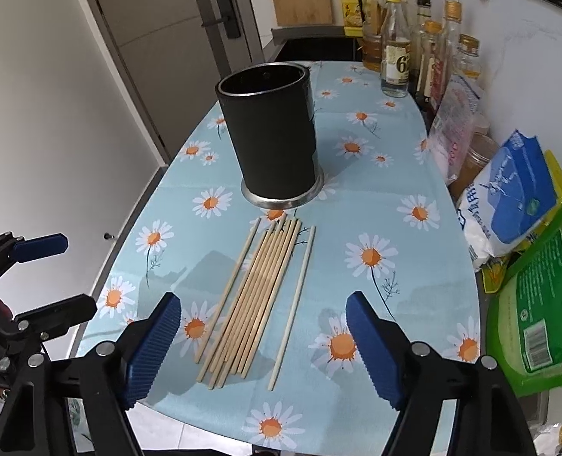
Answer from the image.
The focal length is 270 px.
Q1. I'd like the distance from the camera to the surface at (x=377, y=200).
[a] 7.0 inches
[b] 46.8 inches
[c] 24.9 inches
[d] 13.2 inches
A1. d

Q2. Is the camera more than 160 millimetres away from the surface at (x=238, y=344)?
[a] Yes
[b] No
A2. a

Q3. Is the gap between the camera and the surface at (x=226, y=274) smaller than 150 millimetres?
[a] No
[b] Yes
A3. a

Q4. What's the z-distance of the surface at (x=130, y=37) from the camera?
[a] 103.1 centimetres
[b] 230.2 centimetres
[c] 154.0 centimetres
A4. a

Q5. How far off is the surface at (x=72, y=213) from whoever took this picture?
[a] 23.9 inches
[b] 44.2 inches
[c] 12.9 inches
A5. b

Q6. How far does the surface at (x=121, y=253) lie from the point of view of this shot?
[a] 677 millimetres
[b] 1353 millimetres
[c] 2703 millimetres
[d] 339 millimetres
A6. d

